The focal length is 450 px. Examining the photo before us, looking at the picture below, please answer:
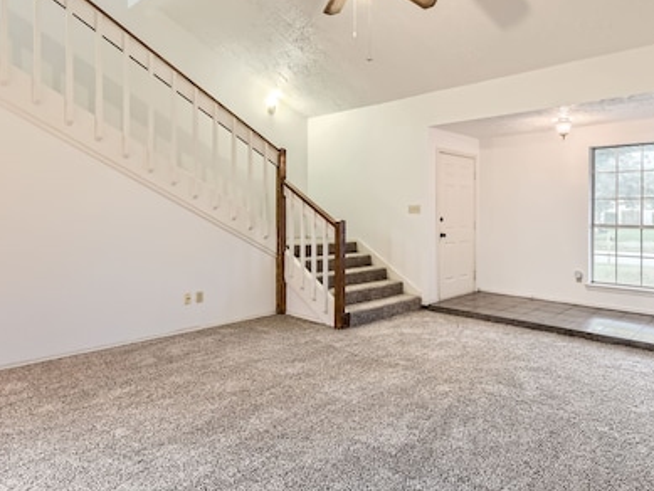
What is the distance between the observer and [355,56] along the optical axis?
502cm

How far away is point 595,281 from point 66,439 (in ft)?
16.6

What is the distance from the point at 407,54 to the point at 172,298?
11.3ft

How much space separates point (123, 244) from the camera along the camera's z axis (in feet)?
14.8

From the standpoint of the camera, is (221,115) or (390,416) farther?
(221,115)

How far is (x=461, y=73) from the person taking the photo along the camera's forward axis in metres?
4.62

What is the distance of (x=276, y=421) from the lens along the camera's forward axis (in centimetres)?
283

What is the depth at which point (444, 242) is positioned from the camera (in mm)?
5714

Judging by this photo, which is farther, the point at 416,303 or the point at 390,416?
the point at 416,303

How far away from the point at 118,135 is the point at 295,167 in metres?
2.88

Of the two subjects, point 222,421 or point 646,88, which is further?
point 646,88

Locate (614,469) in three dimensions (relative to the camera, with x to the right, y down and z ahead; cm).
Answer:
(137, 107, 201)

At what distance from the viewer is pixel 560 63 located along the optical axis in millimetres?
3942

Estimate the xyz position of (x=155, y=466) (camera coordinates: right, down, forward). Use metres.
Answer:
(-0.79, 1.05, 2.44)

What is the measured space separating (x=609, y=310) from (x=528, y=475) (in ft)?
11.6

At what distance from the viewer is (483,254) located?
614 centimetres

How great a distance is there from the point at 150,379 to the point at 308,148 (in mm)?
4325

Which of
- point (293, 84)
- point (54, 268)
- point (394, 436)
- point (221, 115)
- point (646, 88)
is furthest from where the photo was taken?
point (293, 84)

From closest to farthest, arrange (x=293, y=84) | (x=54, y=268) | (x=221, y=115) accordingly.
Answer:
(x=54, y=268), (x=221, y=115), (x=293, y=84)

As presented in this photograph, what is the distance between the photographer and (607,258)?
4.86 m

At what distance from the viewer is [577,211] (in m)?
5.01

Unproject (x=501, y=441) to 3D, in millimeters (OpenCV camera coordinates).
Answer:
(949, 1049, 2368)

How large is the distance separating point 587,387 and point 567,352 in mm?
774
